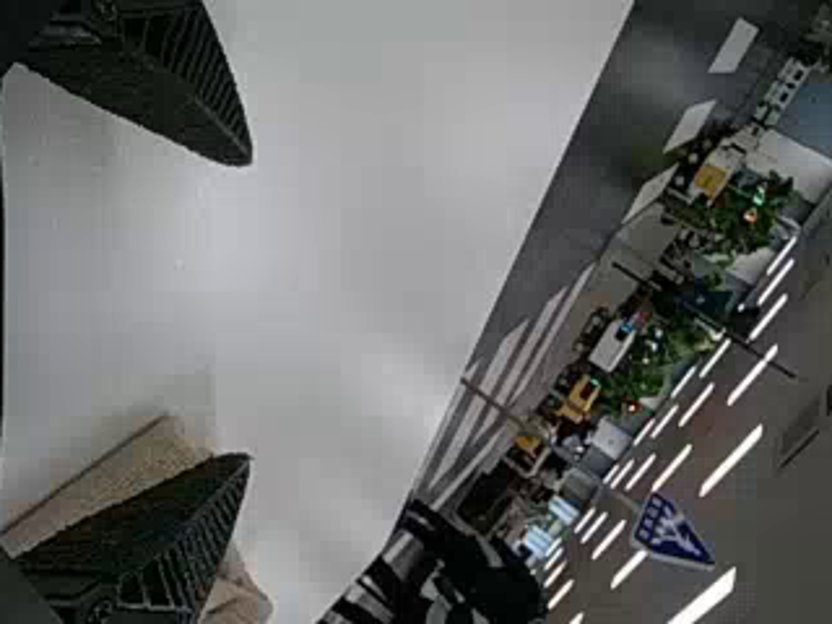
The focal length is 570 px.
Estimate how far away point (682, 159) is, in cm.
712.0
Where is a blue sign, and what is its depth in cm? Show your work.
Pixel: (672, 534)
Opposite edges: (642, 511), (699, 568)
Span in the image = √((699 − 642)² + (568 − 511)²) = 81 px
Real span ≈ 43.9 cm
Distance = focal length × real span ÷ span in the image = 570 × 43.9 ÷ 81 = 308.9 cm
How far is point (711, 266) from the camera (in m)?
7.708
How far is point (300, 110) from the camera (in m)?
0.230
